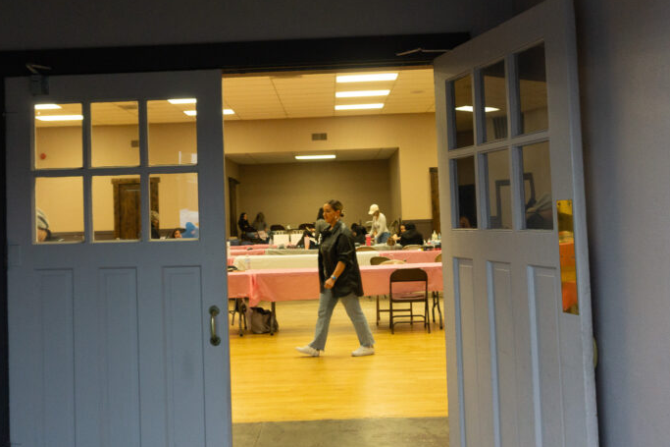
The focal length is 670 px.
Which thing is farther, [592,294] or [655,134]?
[592,294]

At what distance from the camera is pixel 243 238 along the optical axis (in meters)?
13.3

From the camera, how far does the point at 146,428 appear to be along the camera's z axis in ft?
11.3

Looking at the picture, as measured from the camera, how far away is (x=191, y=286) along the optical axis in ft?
11.3

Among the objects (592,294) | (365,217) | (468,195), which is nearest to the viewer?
(592,294)

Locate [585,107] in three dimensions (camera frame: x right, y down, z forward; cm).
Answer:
(99, -46, 267)

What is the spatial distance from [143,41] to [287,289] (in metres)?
5.15

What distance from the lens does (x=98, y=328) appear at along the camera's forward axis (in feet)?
11.4

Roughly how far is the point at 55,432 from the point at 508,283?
2.40 metres

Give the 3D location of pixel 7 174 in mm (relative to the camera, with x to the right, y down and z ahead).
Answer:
(-1730, -259, 3474)

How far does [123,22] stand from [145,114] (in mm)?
531

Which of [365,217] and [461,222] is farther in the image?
[365,217]

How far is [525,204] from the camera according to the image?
2.81 metres

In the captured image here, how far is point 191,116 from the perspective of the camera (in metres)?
3.51

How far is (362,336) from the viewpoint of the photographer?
24.3ft

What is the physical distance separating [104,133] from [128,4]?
71cm

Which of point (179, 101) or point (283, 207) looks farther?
point (283, 207)

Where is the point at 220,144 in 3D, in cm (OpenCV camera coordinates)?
(-60, -41, 345)

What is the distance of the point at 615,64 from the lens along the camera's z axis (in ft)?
7.76

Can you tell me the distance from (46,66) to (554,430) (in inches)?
117

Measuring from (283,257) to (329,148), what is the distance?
5279 mm

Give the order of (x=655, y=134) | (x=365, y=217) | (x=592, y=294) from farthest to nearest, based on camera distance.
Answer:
(x=365, y=217) → (x=592, y=294) → (x=655, y=134)

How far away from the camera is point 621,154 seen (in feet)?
7.80
